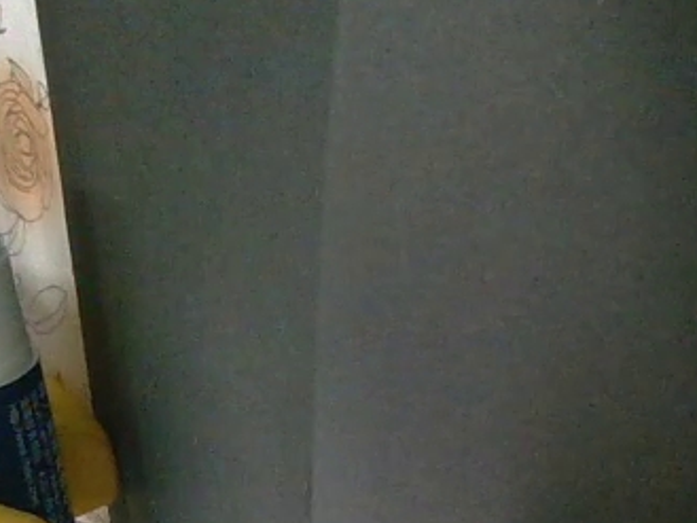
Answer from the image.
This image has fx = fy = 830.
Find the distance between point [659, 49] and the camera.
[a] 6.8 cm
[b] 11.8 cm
a
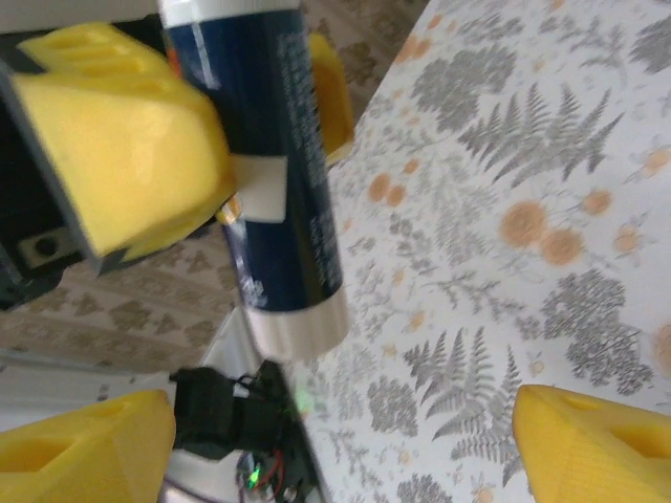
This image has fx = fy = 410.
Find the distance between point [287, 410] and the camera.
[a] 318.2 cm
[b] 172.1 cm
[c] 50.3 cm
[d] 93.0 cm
c
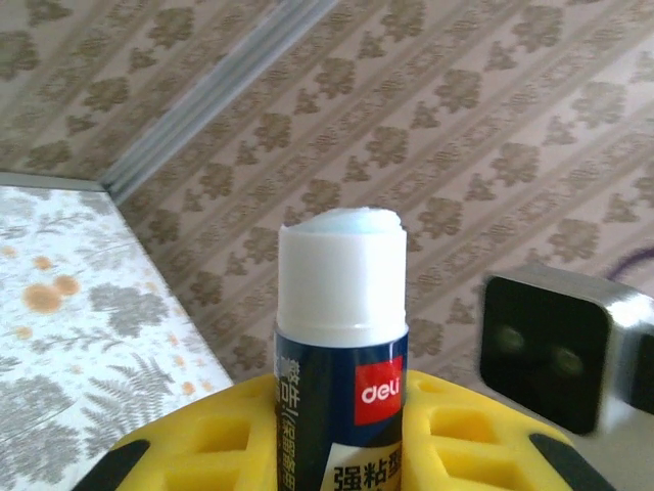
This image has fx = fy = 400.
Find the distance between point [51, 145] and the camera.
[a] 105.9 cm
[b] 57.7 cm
b
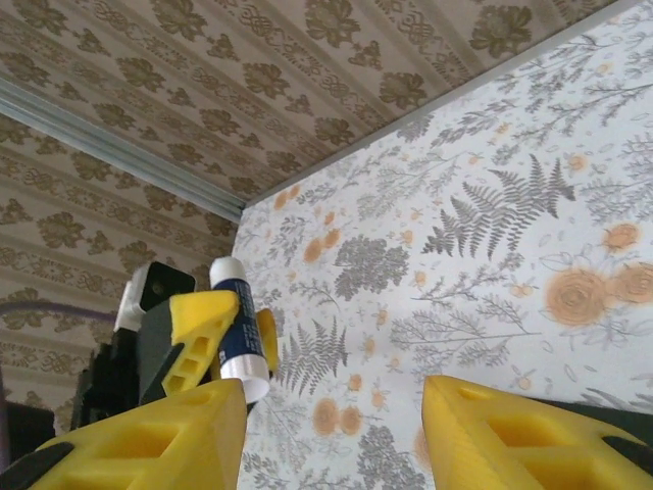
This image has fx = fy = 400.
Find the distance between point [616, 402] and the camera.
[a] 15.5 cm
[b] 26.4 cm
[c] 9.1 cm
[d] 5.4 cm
b
